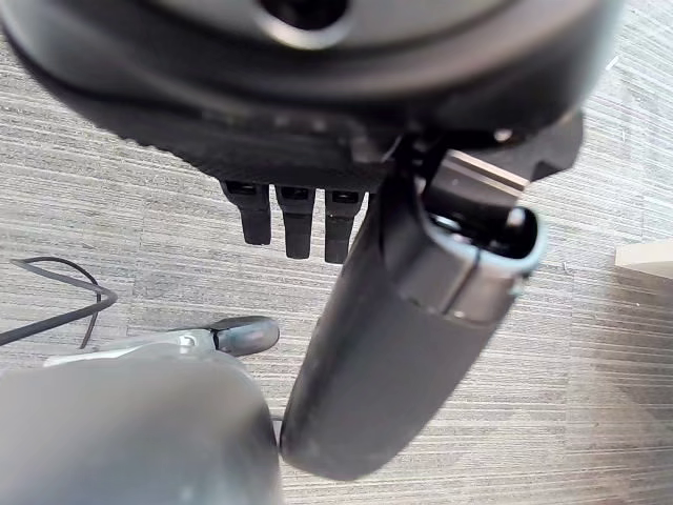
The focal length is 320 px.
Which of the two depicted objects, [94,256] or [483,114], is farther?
[94,256]

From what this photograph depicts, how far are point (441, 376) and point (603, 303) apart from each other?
102.3cm

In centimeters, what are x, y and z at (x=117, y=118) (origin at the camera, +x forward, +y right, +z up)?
(5.0, -3.6, 2.3)

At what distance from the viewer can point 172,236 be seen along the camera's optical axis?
24.26 inches

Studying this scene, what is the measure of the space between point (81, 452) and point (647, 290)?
1.217 m

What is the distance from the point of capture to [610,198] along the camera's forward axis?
0.890 meters

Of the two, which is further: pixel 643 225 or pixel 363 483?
pixel 643 225

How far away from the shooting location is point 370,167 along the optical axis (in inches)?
2.51

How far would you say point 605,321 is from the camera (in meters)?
0.850

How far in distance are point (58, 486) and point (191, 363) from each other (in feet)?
0.240

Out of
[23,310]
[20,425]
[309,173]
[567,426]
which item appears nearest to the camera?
[309,173]

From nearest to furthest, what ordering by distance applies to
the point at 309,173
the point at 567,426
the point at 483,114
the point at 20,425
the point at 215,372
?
1. the point at 483,114
2. the point at 309,173
3. the point at 20,425
4. the point at 215,372
5. the point at 567,426

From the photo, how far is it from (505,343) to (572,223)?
1.232 feet

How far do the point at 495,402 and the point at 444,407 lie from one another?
5.24 inches

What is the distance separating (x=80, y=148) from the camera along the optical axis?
0.592m

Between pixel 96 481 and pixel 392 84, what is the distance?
110 mm

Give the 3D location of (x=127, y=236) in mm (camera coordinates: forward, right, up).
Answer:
(598, -416, 53)

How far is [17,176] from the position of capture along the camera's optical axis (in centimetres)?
56.5

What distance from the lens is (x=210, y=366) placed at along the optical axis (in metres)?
0.150

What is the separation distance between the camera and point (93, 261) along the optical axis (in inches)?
22.91

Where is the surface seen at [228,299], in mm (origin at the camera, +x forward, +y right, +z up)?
(629, -241, -68)

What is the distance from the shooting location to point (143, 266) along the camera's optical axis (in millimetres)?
600

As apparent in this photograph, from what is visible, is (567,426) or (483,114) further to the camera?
(567,426)
